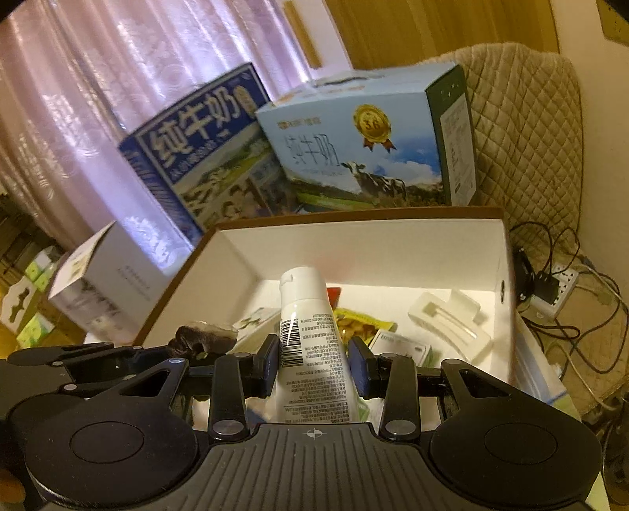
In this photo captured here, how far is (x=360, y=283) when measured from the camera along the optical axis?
356mm

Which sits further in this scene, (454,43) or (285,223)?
(454,43)

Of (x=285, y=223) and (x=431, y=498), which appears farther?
(x=285, y=223)

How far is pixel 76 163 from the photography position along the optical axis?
3.522 ft

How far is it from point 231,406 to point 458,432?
54 mm

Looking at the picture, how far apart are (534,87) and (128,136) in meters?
0.669

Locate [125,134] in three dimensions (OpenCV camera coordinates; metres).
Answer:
(-0.865, -0.633, 1.041)

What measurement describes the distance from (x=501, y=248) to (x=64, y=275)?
580 millimetres

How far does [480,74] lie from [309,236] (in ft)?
1.332

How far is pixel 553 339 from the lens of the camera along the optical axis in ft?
1.510

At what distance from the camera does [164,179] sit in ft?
1.080

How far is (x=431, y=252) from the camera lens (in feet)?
0.880

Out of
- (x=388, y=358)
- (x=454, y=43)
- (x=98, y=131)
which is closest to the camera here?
(x=388, y=358)

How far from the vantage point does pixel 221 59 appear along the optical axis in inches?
36.71

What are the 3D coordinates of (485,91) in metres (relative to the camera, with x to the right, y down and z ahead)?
(0.288, -0.304, 0.364)

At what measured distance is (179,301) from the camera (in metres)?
0.327

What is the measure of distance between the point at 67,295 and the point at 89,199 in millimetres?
1298

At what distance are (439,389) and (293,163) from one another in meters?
0.409

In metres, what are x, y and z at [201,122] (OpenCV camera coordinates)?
(-0.153, -0.204, 0.342)

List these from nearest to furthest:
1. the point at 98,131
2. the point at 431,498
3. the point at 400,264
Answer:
the point at 431,498
the point at 400,264
the point at 98,131

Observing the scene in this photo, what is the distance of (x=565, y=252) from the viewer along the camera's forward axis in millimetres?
537

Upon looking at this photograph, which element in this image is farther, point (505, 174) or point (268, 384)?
point (505, 174)

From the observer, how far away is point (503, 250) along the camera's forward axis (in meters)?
0.203
